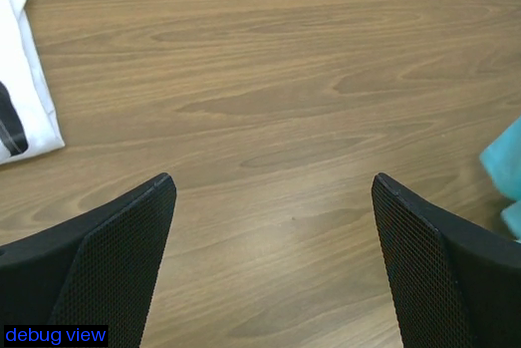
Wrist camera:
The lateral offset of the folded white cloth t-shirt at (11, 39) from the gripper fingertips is 24 cm left.
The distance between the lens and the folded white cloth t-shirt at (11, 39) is 34 cm.
